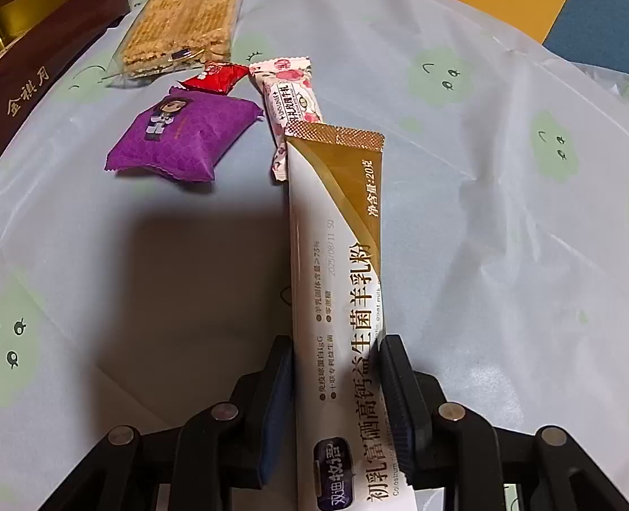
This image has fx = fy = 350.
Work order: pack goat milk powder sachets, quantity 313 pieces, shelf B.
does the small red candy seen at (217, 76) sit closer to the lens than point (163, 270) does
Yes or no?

no

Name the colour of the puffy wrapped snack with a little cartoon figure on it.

Purple

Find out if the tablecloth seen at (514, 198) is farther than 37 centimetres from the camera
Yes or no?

no

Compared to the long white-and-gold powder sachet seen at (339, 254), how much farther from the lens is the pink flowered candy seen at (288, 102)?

3.2 centimetres

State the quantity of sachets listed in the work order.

The work order lists 313 pieces.

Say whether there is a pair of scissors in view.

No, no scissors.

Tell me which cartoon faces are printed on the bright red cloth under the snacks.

The cloth isn't bright red; it is pale whitish-grey with simple green smiling faces.

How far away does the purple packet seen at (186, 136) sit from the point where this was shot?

12.4 centimetres

